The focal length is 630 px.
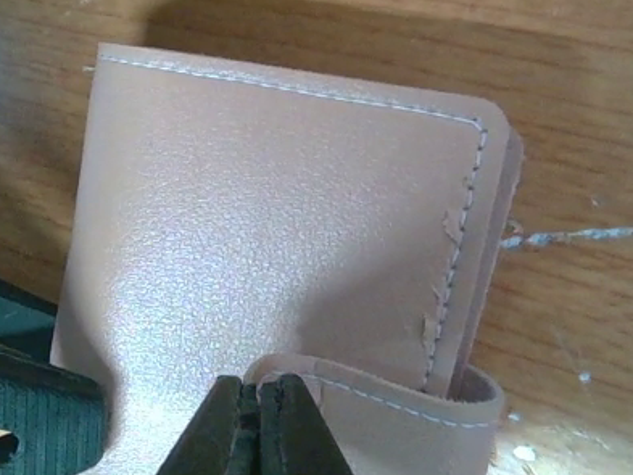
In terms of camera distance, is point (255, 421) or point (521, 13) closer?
point (255, 421)

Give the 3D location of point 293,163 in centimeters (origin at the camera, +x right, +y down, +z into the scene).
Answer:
(-0.4, -1.2, 9.8)

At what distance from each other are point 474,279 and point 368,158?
0.023 meters

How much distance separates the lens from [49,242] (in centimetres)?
13.9

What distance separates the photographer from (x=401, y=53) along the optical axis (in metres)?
0.109

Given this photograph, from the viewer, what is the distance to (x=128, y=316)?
0.111 metres

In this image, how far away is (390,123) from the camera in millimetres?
93

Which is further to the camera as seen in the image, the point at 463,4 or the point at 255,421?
the point at 463,4

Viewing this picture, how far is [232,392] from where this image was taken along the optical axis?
0.083 metres

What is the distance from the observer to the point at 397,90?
93 mm

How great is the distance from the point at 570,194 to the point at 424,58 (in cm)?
3.3

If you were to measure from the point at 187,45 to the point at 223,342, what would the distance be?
5.8 centimetres

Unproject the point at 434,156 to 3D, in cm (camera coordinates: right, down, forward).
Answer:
(1.7, -1.2, 9.3)

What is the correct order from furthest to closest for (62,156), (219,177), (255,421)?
(62,156) → (219,177) → (255,421)

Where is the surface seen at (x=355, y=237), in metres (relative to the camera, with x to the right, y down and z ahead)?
(0.006, 0.000, 0.097)

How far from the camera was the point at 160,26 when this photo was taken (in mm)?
122

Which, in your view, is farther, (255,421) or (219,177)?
(219,177)

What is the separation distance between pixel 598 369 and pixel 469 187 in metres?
0.041

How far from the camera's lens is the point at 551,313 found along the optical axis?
10.9 centimetres

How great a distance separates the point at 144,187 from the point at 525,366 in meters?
0.072

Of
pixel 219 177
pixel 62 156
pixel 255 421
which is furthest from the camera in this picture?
pixel 62 156

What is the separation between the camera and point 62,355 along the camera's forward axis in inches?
4.70

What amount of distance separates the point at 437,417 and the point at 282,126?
49 millimetres
